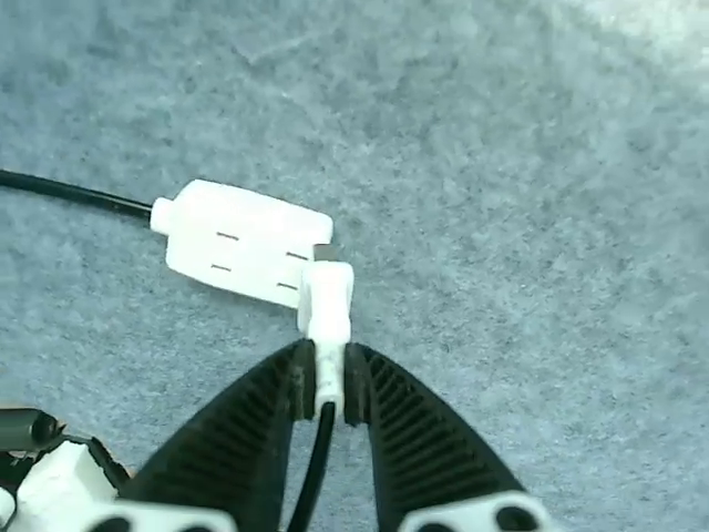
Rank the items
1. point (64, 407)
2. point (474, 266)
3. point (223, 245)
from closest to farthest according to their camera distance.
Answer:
point (223, 245) → point (474, 266) → point (64, 407)

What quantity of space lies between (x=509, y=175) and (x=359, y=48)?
0.06m

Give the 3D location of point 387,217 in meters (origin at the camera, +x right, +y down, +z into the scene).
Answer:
(0.007, -0.017, 0.169)

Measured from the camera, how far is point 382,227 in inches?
6.74

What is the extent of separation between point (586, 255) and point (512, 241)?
2.7 centimetres

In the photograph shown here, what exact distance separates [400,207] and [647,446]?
16.9 cm

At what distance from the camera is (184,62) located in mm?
143

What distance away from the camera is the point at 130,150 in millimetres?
156

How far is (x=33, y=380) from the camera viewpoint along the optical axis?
0.20 metres

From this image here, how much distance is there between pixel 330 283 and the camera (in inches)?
5.37

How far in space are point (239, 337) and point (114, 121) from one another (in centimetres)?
8.7

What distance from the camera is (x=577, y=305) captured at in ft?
0.62

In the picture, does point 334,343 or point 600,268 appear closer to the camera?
point 334,343

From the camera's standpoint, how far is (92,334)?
0.629 feet

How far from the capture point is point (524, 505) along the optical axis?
0.250ft

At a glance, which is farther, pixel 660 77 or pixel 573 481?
pixel 573 481

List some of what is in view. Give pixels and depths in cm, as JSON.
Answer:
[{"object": "white outlet socket", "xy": [247, 257], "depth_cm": 15.4}, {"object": "grey carpet", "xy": [532, 165], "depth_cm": 15.9}]

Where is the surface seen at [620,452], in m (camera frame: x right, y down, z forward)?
(0.118, 0.087, 0.233)
